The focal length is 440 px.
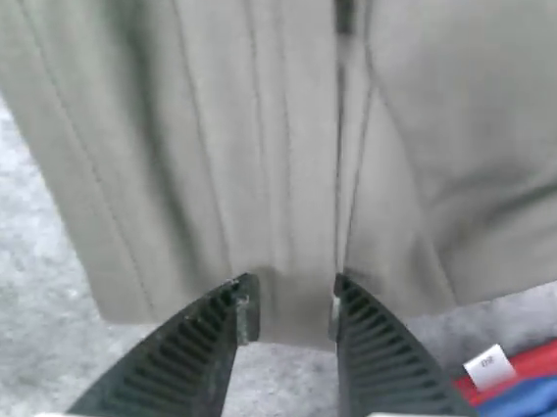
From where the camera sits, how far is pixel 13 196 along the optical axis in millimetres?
122

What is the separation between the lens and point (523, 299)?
0.156 m

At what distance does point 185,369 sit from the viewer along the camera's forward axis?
91mm

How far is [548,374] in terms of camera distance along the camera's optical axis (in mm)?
141

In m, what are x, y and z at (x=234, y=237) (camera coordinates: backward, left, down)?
(-0.127, 0.013, 0.008)

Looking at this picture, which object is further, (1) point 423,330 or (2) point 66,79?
(1) point 423,330

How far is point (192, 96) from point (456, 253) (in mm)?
90

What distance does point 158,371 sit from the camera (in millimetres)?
89

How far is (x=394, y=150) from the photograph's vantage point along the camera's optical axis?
0.402 ft

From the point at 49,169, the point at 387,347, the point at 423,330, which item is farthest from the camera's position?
the point at 423,330

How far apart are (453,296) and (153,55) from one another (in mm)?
112

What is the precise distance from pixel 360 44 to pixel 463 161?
45 millimetres

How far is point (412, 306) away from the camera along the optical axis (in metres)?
0.140

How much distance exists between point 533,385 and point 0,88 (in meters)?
0.173

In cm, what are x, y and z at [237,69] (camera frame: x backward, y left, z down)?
(-11.0, 1.0, -3.4)

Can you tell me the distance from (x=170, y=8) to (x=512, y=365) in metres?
0.159

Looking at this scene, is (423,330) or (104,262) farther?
(423,330)

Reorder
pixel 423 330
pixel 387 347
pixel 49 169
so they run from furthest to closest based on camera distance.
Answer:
pixel 423 330
pixel 49 169
pixel 387 347

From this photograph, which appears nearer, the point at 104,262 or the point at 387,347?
the point at 387,347

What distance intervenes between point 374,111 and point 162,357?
0.080 metres

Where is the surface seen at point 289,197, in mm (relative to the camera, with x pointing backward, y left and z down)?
(-122, -3, -3)

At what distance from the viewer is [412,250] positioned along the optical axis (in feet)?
0.437

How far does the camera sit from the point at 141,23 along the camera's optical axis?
106 mm
